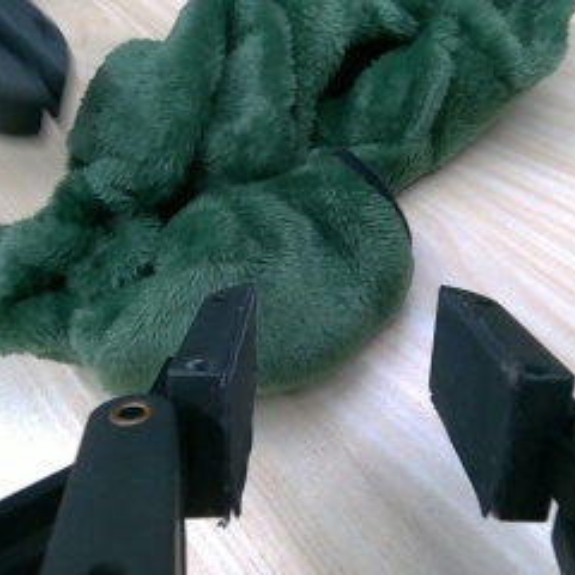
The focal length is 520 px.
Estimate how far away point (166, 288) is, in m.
0.134
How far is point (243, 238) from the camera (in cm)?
13.8
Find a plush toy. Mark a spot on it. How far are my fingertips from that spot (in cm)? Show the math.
Where the fingertips would meet: pixel (335, 317), depth ≈ 11.2 cm
Plush toy: pixel (262, 125), depth ≈ 14.9 cm
Ahead = object depth - fingertip depth = 14.9 - 11.2 = 3.7 cm
Right of the fingertips ≈ -1.8 cm
Down from the fingertips ≈ -5.3 cm
Distance = √(ahead² + right² + down²) = √(3.7² + (-1.8)² + (-5.3)²) = 6.7 cm
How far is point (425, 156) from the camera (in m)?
0.187
